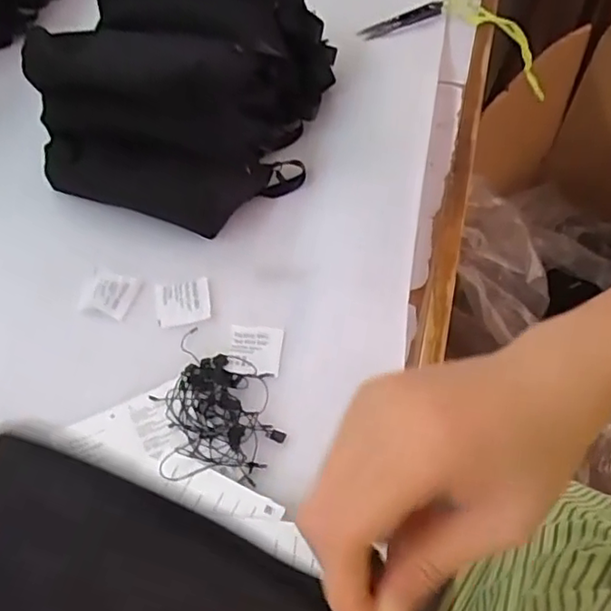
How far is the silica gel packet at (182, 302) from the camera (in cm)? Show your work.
Opposite edges: (154, 308), (210, 299)
Real size ≈ 4.4 cm
Size in pixels = √((210 - 154)² + (308 - 299)²) = 57 px
Focal length ≈ 620 px
Distance = focal length · real size / size in pixels = 620 · 4.4 / 57 = 47.9 cm
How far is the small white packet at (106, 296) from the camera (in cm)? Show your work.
Opposite edges: (83, 289), (134, 302)
Real size ≈ 4.0 cm
Size in pixels = √((134 - 83)² + (302 - 289)²) = 53 px
Distance = focal length · real size / size in pixels = 620 · 4.0 / 53 = 46.8 cm
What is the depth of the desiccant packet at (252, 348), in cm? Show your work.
Opposite edges: (228, 350), (282, 350)
Real size ≈ 4.0 cm
Size in pixels = 282 - 228 = 54 px
Distance = focal length · real size / size in pixels = 620 · 4.0 / 54 = 45.9 cm
